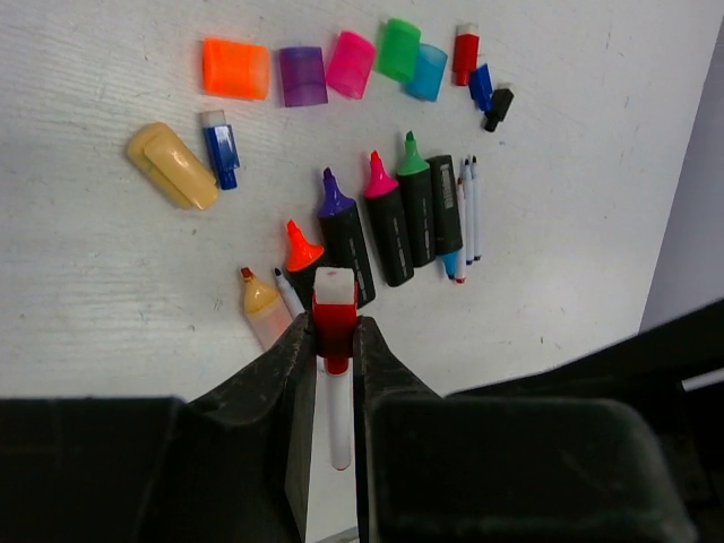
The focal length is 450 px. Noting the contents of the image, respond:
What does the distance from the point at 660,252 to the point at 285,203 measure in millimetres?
645

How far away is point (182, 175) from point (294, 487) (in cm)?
17.3

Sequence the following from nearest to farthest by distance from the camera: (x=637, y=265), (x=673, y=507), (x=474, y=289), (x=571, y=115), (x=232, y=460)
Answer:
(x=673, y=507) < (x=232, y=460) < (x=474, y=289) < (x=571, y=115) < (x=637, y=265)

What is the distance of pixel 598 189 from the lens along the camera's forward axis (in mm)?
494

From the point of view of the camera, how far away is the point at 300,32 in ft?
0.824

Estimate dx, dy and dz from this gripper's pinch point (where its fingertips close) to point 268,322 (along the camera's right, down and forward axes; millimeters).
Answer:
(-46, 12, 120)

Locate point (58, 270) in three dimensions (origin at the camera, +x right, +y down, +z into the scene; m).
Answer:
(-0.141, -0.002, 0.210)

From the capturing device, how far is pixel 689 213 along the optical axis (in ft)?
2.100

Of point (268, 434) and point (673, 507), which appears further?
point (268, 434)

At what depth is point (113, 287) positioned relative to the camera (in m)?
0.226

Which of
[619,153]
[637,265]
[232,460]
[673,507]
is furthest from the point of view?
[637,265]

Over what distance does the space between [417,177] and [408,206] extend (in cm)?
2.1

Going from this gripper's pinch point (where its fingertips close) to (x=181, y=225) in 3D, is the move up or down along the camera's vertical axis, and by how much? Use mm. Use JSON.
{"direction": "up", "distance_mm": 44}

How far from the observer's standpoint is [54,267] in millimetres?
209

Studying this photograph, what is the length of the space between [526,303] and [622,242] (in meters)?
0.206

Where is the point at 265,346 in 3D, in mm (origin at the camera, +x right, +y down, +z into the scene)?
(-56, 45, 280)

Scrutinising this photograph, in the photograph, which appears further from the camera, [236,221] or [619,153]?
[619,153]

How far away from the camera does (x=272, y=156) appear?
26.0 centimetres

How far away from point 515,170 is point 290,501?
0.377 m

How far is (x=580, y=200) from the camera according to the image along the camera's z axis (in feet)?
1.564

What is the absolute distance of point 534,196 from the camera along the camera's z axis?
423mm

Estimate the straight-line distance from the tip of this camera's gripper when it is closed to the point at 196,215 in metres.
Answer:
0.132

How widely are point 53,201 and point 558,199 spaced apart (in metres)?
0.427

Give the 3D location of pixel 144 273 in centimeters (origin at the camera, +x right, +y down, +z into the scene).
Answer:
(-11.0, -0.1, 23.3)

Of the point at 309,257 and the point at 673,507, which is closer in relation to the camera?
the point at 673,507

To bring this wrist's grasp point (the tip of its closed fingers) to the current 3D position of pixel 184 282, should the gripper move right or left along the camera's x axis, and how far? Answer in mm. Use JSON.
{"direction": "left", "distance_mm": 88}

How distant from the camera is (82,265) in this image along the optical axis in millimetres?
215
